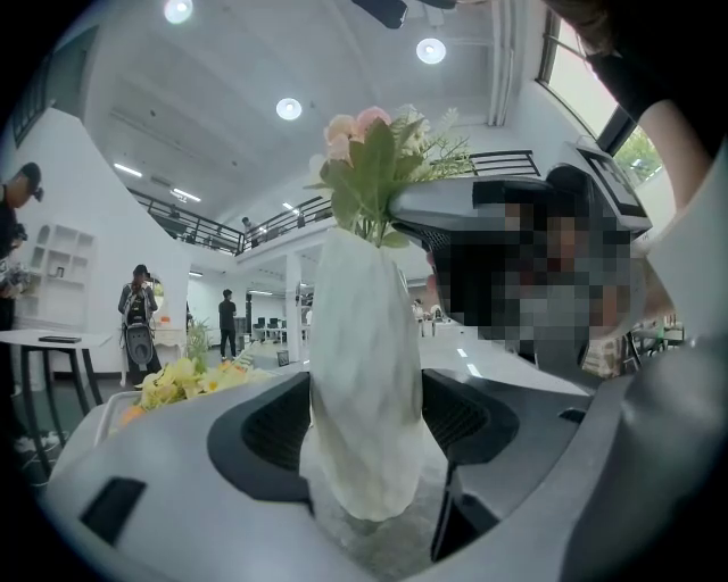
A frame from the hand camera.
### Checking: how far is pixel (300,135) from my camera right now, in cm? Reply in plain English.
Looking through the camera, pixel (300,135) is about 354.6cm away.

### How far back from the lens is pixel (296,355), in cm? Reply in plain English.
The depth of pixel (296,355) is 297.6cm.

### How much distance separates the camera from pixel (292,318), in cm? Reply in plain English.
In camera coordinates, pixel (292,318) has a depth of 311.2cm.

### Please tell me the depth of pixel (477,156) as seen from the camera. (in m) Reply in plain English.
Looking through the camera, pixel (477,156) is about 2.343m away.

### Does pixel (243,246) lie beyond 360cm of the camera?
yes

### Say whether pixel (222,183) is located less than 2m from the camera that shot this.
no

